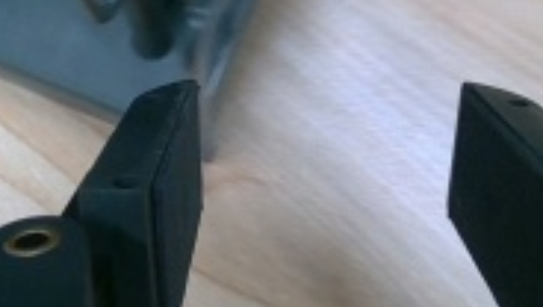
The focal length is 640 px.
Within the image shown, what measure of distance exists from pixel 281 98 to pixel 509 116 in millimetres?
76

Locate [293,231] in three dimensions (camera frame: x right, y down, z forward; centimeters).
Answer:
(0.5, 1.8, 15.0)

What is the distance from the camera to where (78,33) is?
0.14 m

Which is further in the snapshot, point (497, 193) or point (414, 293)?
point (414, 293)

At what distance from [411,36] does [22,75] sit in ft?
0.31

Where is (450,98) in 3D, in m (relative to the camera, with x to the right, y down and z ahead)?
(0.045, -0.014, 0.159)

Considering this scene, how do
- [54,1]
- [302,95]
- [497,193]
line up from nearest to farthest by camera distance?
[497,193]
[54,1]
[302,95]

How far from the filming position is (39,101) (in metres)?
0.16

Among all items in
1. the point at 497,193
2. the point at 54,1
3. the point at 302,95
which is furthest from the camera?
the point at 302,95

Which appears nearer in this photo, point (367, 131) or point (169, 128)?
point (169, 128)

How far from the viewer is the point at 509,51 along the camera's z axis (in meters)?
0.16

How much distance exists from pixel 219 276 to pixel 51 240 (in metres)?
0.08

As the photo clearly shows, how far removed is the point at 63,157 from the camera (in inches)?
6.05

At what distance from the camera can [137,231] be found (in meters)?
0.07

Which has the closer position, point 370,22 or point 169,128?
point 169,128

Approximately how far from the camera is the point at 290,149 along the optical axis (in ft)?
0.51

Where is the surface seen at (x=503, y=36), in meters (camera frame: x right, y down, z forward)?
(0.060, -0.030, 0.164)

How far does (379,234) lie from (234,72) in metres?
0.05

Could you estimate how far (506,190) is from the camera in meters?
0.09

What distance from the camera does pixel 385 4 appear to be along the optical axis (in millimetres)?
166

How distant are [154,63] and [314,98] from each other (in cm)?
4.2

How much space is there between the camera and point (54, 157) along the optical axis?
0.504ft
